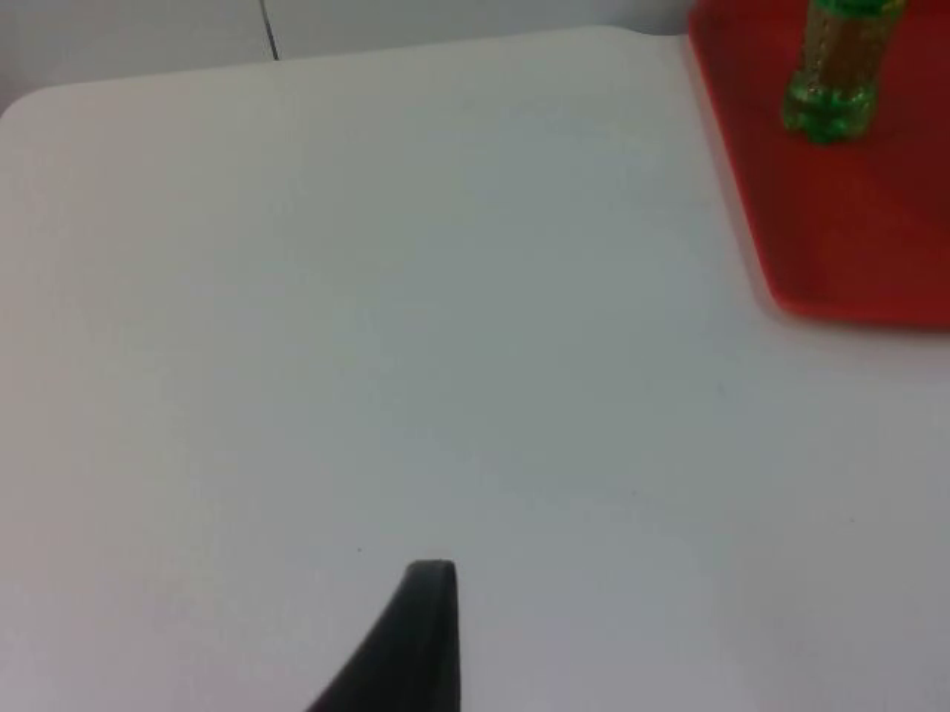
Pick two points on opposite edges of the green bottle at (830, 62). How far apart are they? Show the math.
Real size ≈ 5.0 cm
Edges: (802, 55), (878, 75)
Size in pixels = √((878 - 802)² + (75 - 55)²) = 79 px
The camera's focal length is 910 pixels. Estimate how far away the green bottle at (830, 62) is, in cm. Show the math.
Depth = focal length · real size / size in pixels = 910 · 5.0 / 79 = 57.6 cm
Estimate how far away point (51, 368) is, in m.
0.531
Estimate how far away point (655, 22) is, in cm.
74.8
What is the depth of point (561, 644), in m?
0.408
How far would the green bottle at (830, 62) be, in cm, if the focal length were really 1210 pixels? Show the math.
Depth = focal length · real size / size in pixels = 1210 · 5.0 / 79 = 76.6 cm
